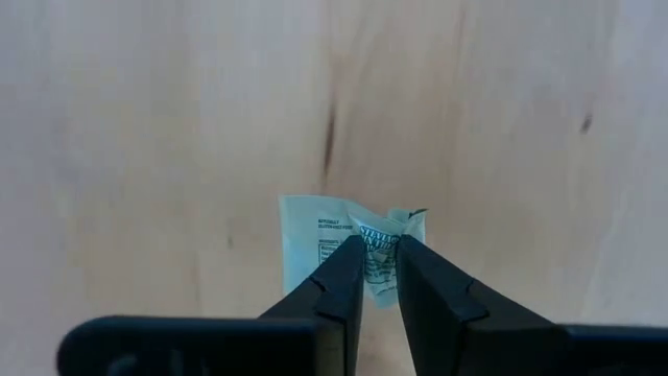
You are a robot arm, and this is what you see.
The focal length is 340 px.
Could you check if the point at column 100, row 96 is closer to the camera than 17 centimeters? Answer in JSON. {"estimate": true}
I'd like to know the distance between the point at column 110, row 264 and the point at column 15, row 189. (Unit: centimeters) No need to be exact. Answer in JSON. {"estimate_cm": 5}
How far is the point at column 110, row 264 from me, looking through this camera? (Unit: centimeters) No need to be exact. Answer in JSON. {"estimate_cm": 13}
